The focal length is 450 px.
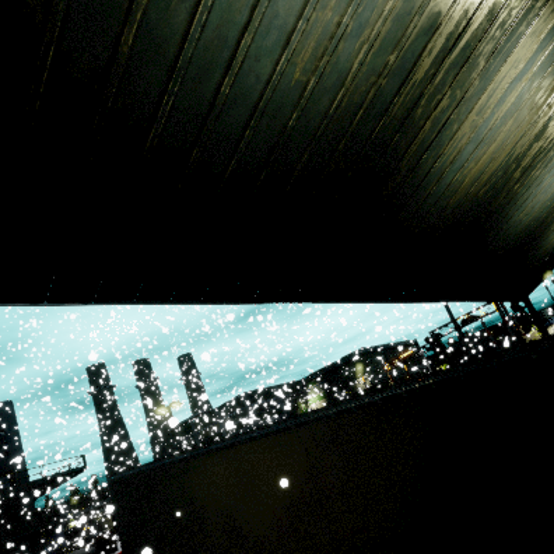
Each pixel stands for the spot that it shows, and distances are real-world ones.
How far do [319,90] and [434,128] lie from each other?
8.32 ft

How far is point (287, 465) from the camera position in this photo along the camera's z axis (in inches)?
331

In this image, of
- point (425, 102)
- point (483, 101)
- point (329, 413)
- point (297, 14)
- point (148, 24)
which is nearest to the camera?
point (148, 24)

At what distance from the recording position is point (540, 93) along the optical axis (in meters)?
7.94

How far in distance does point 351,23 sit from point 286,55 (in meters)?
0.80

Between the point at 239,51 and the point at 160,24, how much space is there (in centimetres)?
75

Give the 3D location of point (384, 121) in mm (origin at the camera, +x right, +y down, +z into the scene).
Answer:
(1355, -1925, 5812)

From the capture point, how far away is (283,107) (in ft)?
15.4

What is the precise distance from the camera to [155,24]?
11.5 feet

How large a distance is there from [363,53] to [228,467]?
8.17 m

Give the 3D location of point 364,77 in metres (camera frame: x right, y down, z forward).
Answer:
(0.97, -2.16, 5.13)

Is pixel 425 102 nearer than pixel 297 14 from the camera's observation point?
No

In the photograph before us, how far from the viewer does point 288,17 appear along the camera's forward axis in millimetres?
4127

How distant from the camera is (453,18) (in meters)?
5.43

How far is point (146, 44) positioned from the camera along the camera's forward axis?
139 inches

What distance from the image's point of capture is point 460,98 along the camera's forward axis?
655 centimetres

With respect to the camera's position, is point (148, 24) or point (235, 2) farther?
point (235, 2)

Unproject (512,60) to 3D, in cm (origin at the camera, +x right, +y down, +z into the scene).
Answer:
(343, -309, 675)

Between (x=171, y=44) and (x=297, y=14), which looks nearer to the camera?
(x=171, y=44)

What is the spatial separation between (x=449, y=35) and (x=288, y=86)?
2.39 m

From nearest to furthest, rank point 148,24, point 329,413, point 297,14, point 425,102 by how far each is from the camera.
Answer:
point 148,24 → point 297,14 → point 425,102 → point 329,413

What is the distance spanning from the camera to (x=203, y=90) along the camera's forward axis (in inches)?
159

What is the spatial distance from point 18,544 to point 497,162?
1543 inches
